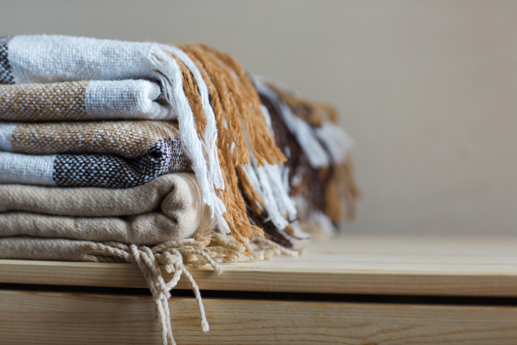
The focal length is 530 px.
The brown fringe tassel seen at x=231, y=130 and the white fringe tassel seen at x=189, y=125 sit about 2.3 cm from each other.
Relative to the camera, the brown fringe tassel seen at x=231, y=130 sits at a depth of 25.9 cm.
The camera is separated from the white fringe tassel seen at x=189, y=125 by 24.6 cm.
